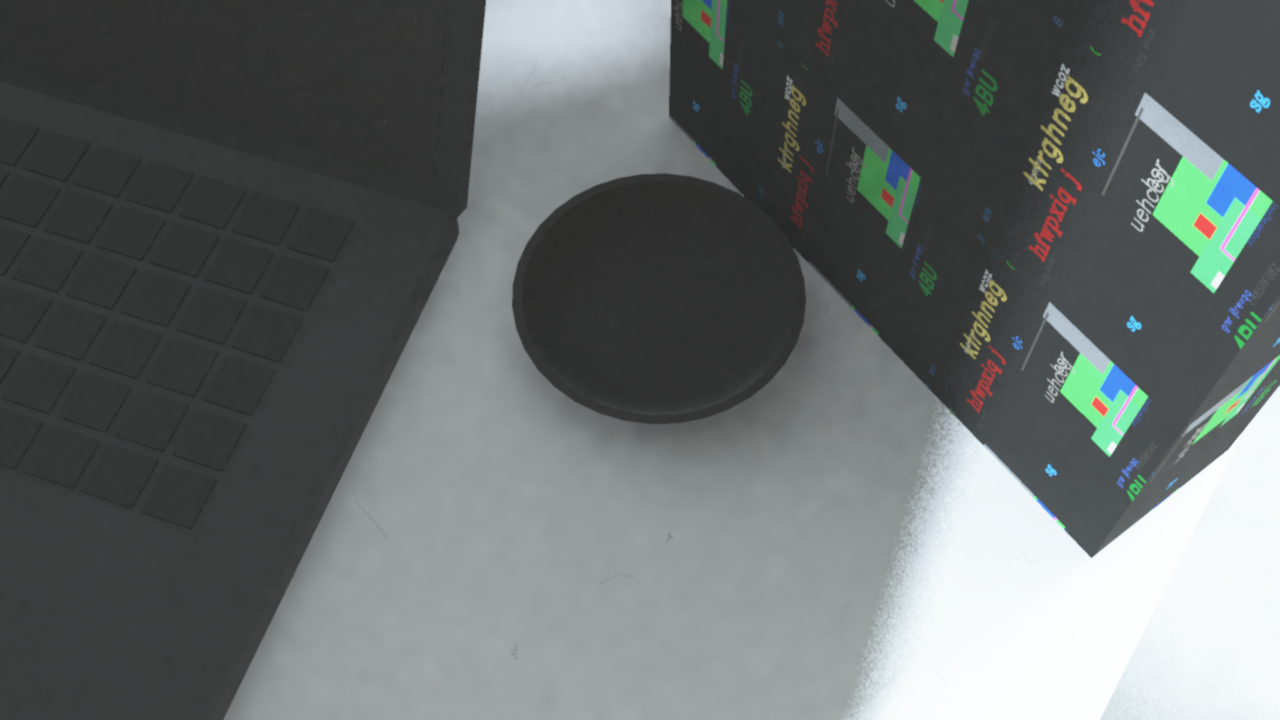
From the bowl at pixel [658, 298], how far is the spot at pixel [672, 417] (centimetres)? Answer: about 5.3 cm
does the spot at pixel [672, 417] sit further than 60 cm away from the lens Answer: no
I'd like to know the distance between the spot at pixel [879, 297] and the spot at pixel [662, 37]. Answer in centimetres. Answer: about 13.7 cm
Determine whether the spot at pixel [365, 265] is located at a distance greater than 90 cm from the camera. Answer: no
